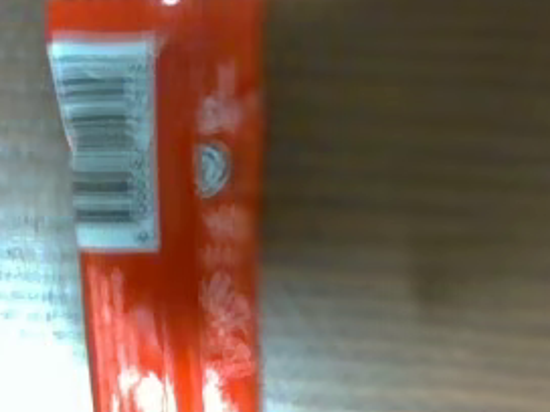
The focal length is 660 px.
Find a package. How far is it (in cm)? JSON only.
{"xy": [156, 45], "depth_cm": 9.0}
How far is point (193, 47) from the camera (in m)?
0.091
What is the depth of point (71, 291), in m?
0.120
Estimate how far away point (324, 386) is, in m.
0.125
